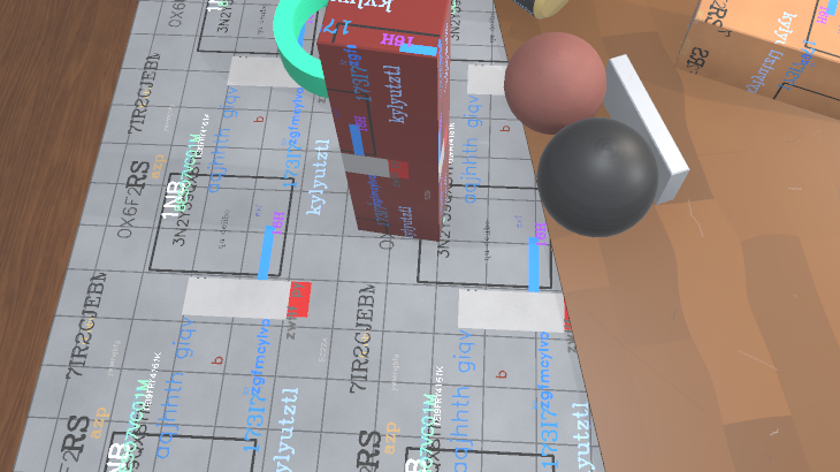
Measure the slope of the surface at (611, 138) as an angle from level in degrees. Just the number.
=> 12
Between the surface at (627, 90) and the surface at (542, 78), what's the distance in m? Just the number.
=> 0.060
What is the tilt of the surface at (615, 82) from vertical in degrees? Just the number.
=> 2
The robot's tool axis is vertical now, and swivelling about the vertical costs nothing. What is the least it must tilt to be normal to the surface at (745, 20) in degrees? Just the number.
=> 0
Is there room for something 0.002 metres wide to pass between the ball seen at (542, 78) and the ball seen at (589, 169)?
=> Yes.
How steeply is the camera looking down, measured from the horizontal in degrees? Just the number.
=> 66
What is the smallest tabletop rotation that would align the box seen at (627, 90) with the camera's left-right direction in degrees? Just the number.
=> 71
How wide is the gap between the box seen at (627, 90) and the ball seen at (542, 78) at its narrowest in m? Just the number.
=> 0.005
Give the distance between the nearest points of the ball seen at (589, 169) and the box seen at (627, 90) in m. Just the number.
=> 0.005
